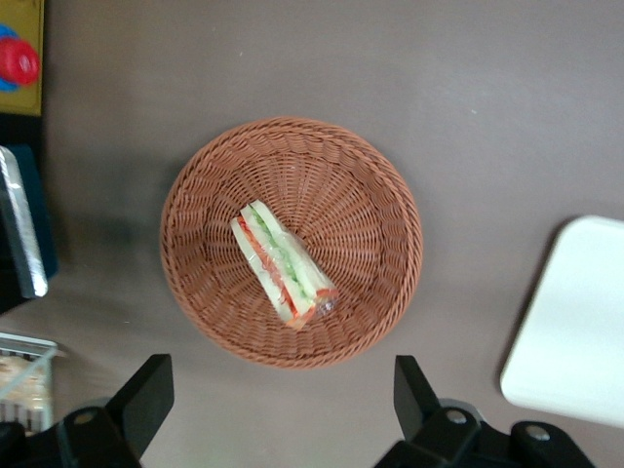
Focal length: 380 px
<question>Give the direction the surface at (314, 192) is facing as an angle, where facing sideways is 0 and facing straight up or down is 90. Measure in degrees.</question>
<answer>88 degrees.</answer>
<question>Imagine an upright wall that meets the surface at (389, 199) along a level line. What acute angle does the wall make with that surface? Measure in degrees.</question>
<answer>27 degrees.</answer>
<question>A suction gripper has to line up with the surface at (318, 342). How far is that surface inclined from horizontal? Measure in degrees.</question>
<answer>59 degrees.</answer>
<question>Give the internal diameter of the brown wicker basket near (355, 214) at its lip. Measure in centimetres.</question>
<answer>27.3cm.</answer>
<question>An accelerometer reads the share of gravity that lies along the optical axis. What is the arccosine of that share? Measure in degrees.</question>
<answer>16 degrees.</answer>
